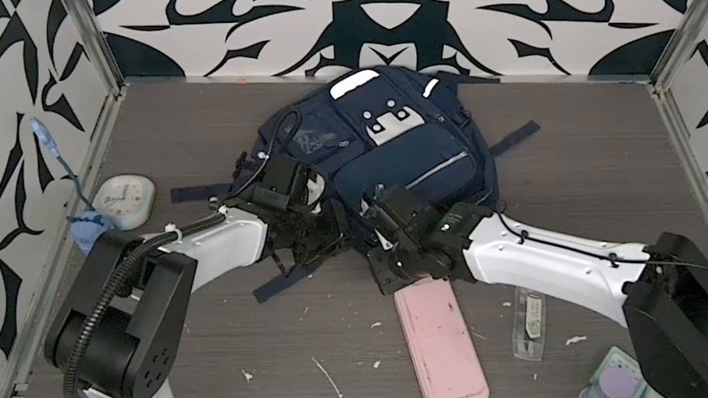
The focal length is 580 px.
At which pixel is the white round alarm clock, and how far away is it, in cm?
(129, 200), 101.1 cm
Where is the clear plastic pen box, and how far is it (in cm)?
(529, 307), 90.6 cm
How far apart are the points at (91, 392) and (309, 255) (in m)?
0.384
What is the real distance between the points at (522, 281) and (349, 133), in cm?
56.1
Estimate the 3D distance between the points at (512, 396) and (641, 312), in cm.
44.0
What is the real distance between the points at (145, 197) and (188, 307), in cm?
54.2
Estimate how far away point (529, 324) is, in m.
0.885
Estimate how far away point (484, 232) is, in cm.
62.1
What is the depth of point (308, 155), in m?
1.039
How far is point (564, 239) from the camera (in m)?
0.569
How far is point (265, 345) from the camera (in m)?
0.884
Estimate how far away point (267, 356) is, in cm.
87.5
